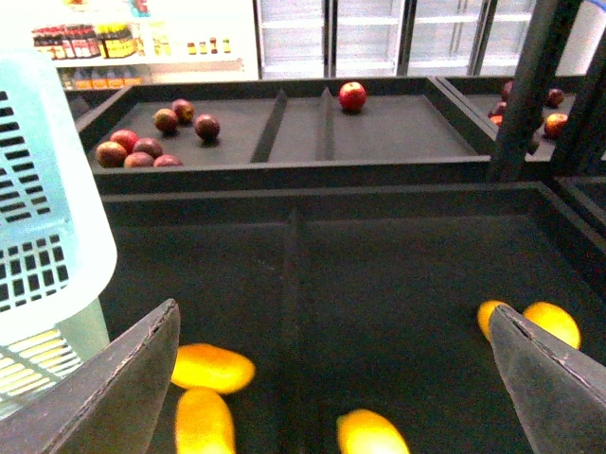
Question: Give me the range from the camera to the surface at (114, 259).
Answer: 23.4 cm.

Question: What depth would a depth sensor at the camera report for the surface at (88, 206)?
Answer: 25.7 cm.

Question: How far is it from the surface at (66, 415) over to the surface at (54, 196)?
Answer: 45.3 cm.

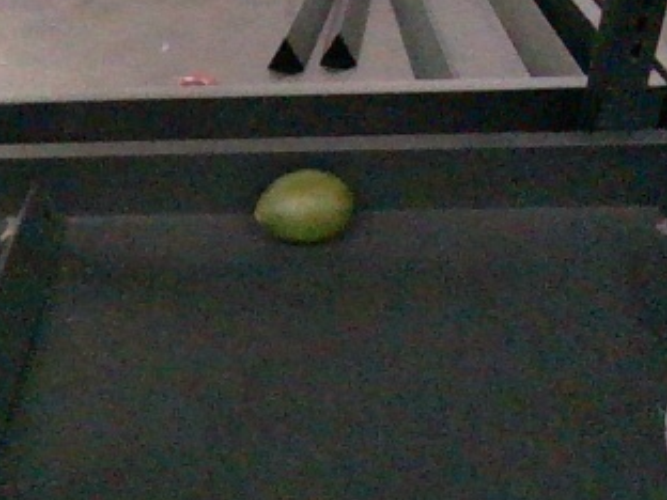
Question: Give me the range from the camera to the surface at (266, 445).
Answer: 61.2 cm.

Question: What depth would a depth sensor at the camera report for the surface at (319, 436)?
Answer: 62.1 cm.

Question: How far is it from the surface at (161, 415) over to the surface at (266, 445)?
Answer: 8.3 cm.

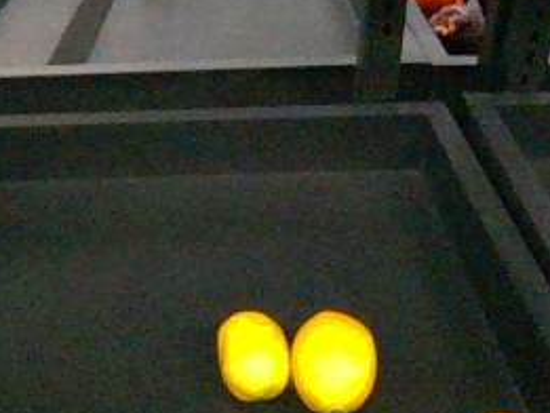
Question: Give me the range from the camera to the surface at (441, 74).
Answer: 99.5 cm.

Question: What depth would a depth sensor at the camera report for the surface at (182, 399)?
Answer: 65.7 cm.

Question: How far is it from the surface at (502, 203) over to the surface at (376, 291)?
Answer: 15.7 cm.

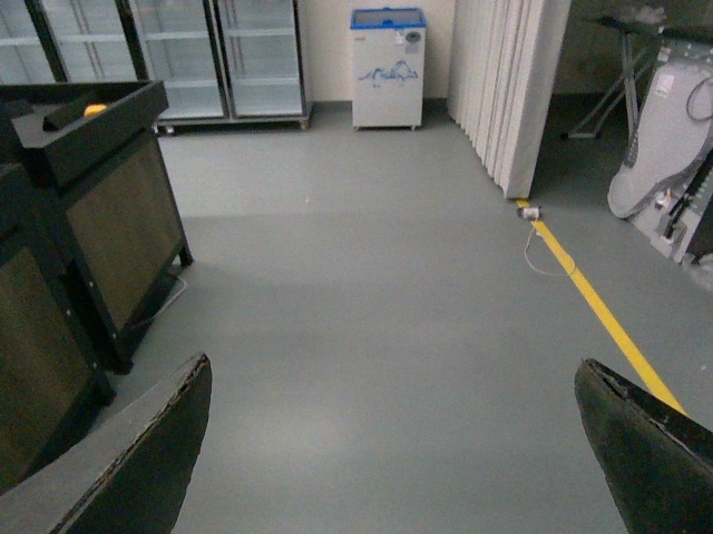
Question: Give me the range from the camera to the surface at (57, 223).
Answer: 106.6 cm.

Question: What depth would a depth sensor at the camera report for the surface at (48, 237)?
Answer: 103.8 cm.

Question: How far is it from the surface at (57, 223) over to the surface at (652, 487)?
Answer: 126.9 cm.

